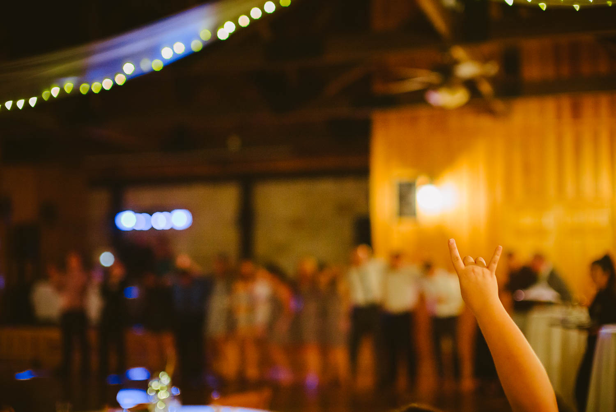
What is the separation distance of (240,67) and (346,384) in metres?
4.20

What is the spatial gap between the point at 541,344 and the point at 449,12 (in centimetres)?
317

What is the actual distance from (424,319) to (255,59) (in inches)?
177

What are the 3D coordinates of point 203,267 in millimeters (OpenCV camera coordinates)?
(-2635, 1544, 12578)

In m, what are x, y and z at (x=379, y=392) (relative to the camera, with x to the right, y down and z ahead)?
(0.88, 2.31, 6.16)

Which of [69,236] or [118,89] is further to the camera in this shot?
[69,236]

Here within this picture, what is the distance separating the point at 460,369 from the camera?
6.50 metres

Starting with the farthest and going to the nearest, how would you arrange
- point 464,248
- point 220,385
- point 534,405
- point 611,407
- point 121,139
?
point 121,139 → point 464,248 → point 220,385 → point 611,407 → point 534,405

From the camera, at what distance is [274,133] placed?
1104 centimetres

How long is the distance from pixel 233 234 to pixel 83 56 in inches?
380

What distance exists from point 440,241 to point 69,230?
29.3 ft

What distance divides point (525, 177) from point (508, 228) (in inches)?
33.0

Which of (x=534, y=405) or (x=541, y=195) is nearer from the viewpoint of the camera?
(x=534, y=405)

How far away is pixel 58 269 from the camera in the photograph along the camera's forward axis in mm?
10617

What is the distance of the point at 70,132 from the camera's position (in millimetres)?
9094

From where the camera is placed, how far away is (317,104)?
7.29 m

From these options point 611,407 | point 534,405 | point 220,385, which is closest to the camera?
point 534,405

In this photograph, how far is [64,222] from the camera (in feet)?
39.2

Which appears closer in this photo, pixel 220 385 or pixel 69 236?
pixel 220 385

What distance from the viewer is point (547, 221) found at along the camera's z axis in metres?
7.61

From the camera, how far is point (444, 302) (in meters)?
6.43

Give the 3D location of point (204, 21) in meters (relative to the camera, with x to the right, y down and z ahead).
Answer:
(-0.59, -1.04, 2.81)

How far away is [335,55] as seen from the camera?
209 inches
